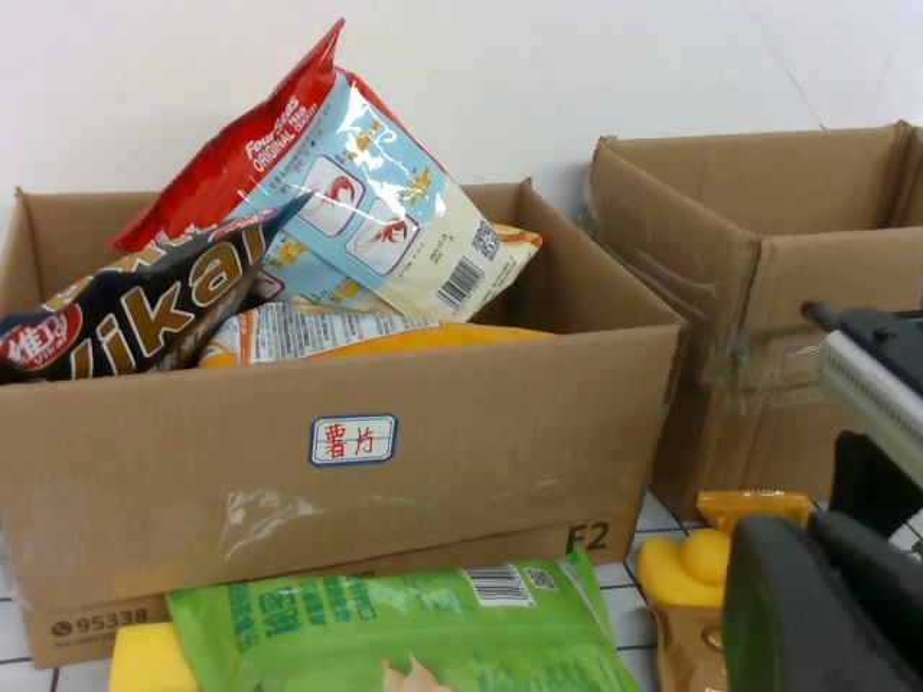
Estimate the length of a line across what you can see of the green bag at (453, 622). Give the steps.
Physical size: about 19.4 cm
Edges: (175, 622), (607, 622)
Size in the image = 607 - 175 = 432 px
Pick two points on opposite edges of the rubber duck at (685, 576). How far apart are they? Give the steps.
Physical size: about 3.3 cm
Edges: (685, 541), (685, 604)
Size in the image = 604 - 541 = 63 px
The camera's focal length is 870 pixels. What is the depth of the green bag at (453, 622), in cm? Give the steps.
Depth = focal length * physical size / size in the image = 870 * 19.4 / 432 = 39.1 cm
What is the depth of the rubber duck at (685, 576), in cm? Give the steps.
Depth = focal length * physical size / size in the image = 870 * 3.3 / 63 = 45.6 cm
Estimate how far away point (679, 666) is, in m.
0.419
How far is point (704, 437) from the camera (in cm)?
49.0
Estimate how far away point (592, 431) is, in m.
0.422
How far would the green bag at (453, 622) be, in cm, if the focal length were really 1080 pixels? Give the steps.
Depth = focal length * physical size / size in the image = 1080 * 19.4 / 432 = 48.5 cm
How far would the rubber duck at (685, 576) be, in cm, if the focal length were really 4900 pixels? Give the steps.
Depth = focal length * physical size / size in the image = 4900 * 3.3 / 63 = 256.7 cm
